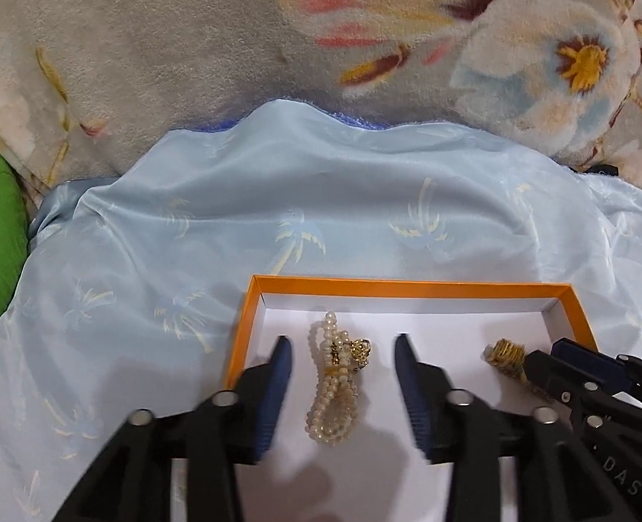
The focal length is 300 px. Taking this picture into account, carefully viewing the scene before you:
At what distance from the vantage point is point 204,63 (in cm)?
18.1

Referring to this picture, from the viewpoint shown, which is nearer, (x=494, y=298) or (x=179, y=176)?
(x=494, y=298)

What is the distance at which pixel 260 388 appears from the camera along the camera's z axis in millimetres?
86

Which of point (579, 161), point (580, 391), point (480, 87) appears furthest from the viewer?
point (579, 161)

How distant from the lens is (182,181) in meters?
0.189

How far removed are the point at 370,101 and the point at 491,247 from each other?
0.485 feet

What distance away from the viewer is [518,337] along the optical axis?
15.5 centimetres

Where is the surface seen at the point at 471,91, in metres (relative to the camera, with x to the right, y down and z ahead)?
(0.126, -0.147, 0.201)

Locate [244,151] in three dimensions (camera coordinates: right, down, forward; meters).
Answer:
(-0.051, -0.072, 0.182)

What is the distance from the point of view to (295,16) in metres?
0.154

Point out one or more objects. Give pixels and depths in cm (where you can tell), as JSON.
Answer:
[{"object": "pale blue satin cloth", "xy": [342, 202], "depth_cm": 18.7}, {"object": "orange-rimmed box", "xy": [390, 287], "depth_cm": 15.7}, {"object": "watch", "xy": [506, 357], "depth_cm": 14.0}, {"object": "thick floral fleece blanket", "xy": [197, 48], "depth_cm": 16.7}, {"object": "bundled pearl necklace", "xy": [334, 386]}]

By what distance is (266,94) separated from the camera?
21.1 cm

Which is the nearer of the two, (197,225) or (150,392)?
(150,392)

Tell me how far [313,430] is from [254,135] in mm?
181

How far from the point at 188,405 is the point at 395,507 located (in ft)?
0.393

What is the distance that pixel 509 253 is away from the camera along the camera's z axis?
0.171 meters

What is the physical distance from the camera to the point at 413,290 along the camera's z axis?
6.18 inches

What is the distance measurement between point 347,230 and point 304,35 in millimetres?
147
